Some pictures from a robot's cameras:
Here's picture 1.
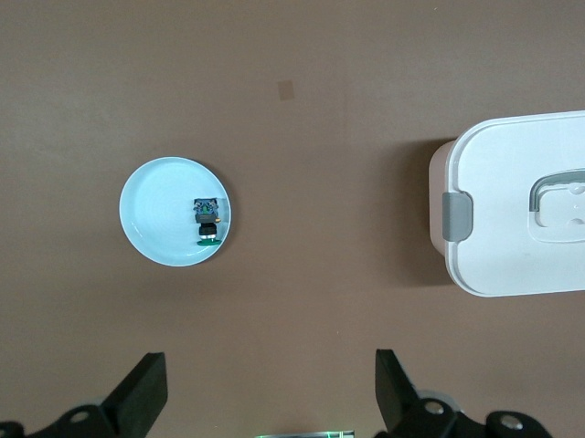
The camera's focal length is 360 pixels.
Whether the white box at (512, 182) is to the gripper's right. yes
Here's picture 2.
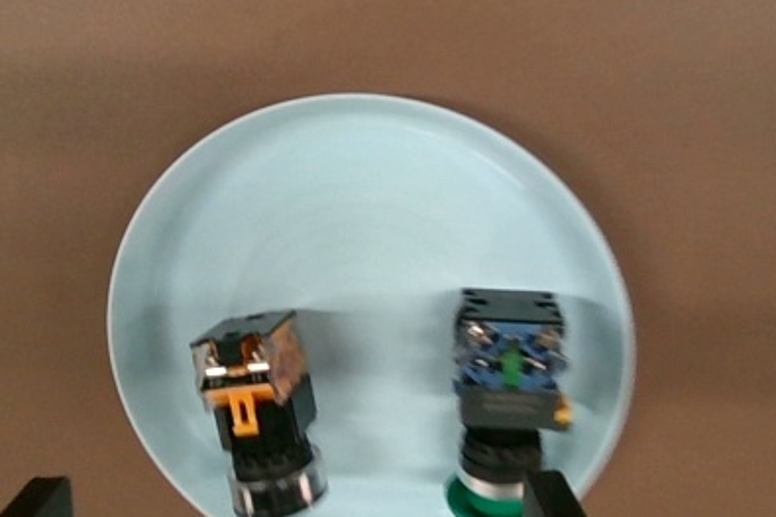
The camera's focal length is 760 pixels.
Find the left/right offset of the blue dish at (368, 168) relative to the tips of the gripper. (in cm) right by 1.6cm
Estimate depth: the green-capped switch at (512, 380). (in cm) approx. 24.8cm
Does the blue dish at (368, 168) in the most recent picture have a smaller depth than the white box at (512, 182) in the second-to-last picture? yes
